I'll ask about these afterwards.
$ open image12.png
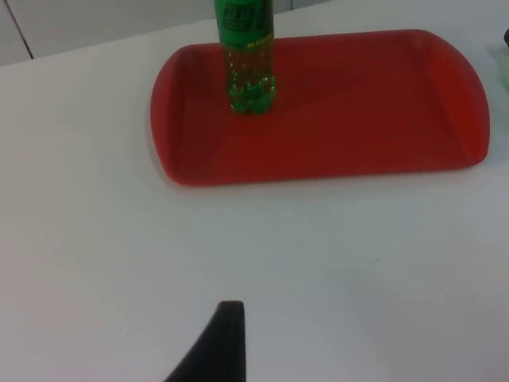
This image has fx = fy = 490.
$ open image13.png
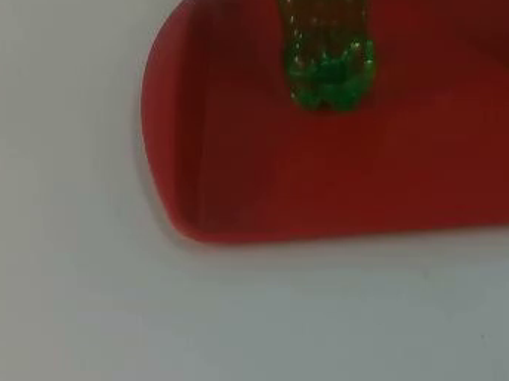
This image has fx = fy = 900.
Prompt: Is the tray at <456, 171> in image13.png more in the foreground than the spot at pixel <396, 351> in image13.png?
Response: no

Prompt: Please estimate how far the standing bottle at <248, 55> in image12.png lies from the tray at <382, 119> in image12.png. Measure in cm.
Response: ~17.2 centimetres

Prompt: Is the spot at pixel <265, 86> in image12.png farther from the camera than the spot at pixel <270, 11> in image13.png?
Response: no

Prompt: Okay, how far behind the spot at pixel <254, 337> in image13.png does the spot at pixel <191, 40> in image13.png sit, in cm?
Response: ~15.5 centimetres

